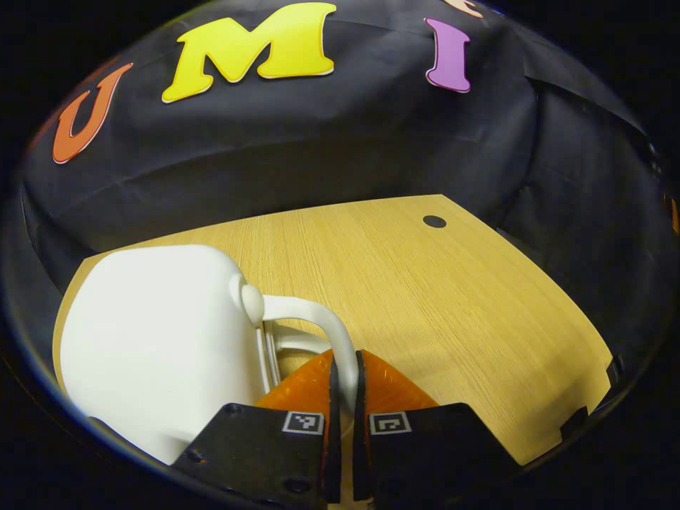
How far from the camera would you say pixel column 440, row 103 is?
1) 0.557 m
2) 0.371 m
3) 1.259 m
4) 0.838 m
2

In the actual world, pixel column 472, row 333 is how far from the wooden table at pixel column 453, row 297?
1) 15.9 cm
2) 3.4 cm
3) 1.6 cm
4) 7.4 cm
4

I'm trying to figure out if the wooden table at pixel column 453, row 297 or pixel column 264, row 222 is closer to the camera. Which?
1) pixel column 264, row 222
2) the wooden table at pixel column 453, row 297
2

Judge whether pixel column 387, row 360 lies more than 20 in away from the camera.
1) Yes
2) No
2

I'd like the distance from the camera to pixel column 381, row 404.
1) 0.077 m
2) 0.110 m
1

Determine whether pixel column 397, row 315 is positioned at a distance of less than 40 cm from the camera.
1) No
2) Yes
2

